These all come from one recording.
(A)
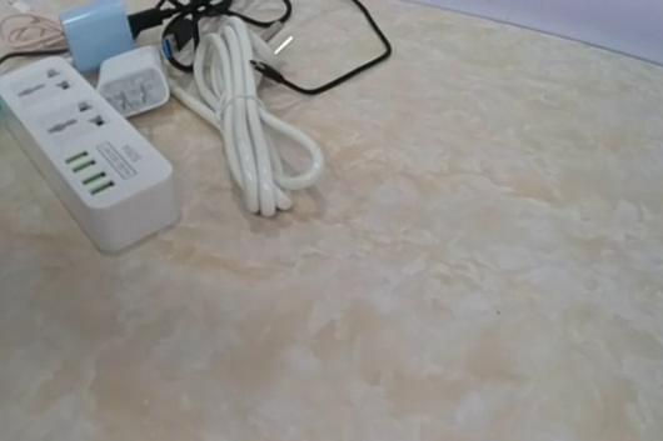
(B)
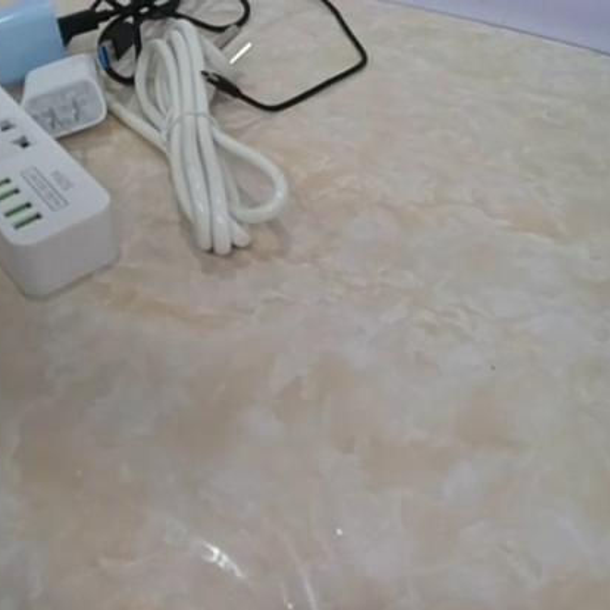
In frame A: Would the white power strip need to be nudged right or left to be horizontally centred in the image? Right
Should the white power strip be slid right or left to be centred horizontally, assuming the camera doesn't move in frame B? Right
